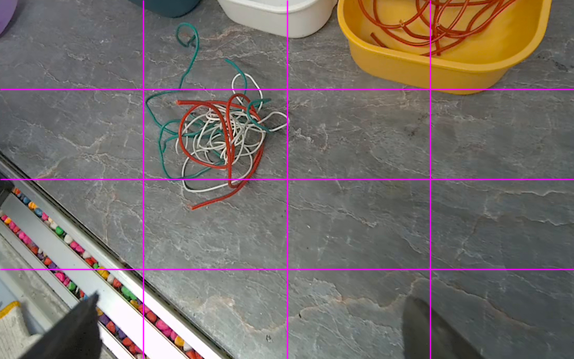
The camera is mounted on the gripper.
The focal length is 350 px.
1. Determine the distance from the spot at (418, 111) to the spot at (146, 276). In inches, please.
12.1 inches
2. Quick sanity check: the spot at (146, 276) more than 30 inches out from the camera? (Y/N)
N
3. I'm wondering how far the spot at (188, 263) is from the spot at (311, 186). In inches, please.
5.5 inches
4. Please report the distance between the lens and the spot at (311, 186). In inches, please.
13.8 inches
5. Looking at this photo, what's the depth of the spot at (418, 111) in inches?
13.8 inches
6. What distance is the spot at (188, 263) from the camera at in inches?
13.9 inches
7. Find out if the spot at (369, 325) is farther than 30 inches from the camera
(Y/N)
N
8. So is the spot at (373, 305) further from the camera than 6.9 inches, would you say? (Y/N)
Y
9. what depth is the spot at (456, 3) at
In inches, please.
14.3 inches
